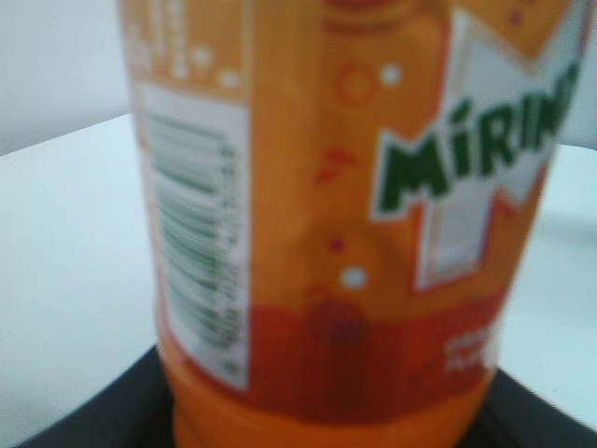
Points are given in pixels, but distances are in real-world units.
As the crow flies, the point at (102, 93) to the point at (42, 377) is 41.2 cm.
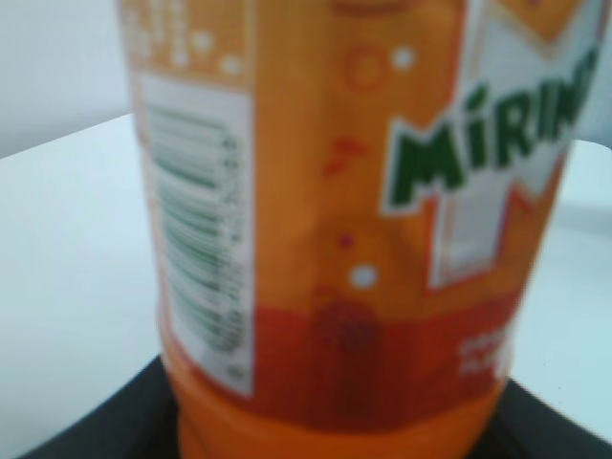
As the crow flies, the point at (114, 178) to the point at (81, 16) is 23.0 cm.
